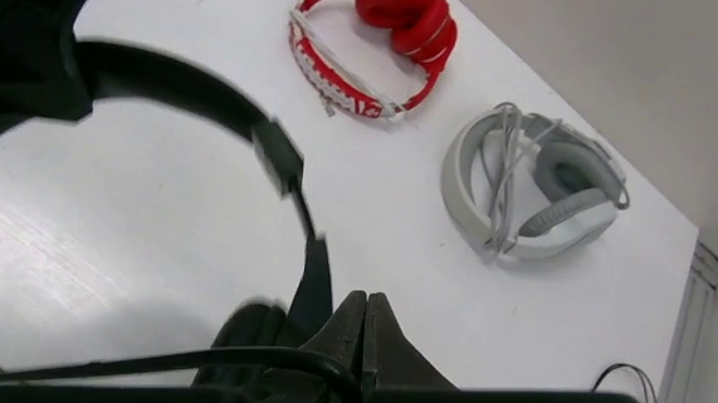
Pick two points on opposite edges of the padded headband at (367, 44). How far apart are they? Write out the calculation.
True span ≈ 18.6 cm
Endpoints: (303, 71), (448, 11)
Span in the image = √((448 - 303)² + (71 - 11)²) = 157 px
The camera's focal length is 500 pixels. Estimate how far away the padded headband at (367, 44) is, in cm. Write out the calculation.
Depth = focal length · true span / span in the image = 500 · 18.6 / 157 = 59.2 cm
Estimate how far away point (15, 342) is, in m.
0.367
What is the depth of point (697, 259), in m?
0.786
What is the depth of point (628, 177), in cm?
75.2
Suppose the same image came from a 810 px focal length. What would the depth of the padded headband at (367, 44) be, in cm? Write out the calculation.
Depth = focal length · true span / span in the image = 810 · 18.6 / 157 = 96.0 cm
